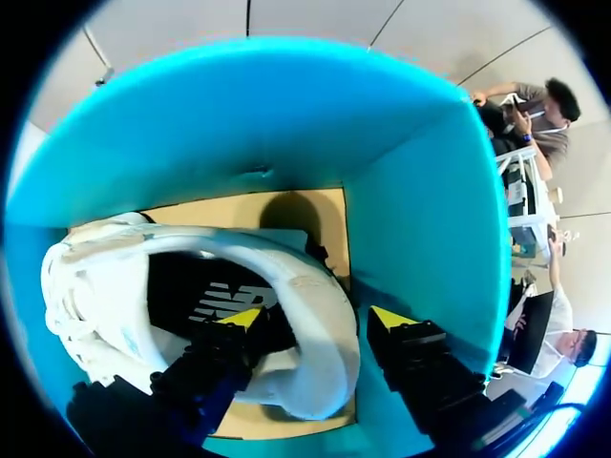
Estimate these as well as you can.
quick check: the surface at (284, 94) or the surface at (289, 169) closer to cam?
The surface at (284, 94)

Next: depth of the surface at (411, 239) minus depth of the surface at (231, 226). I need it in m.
-0.061 meters

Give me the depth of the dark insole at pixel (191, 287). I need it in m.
0.106 meters

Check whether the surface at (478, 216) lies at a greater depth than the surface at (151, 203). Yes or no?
No

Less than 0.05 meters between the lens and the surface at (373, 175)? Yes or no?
No

